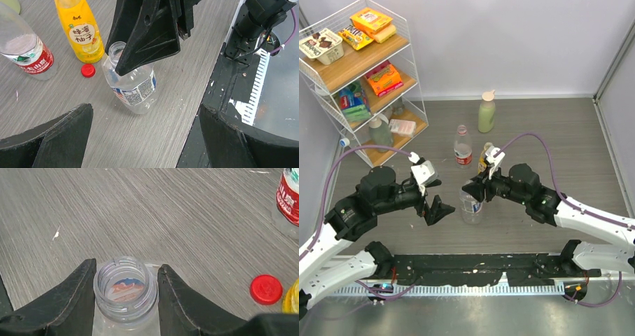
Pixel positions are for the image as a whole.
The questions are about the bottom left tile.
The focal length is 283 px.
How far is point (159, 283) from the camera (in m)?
0.13
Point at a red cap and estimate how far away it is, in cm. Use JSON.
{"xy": [266, 290], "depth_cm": 29.3}
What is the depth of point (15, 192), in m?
0.47
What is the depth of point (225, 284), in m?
0.32
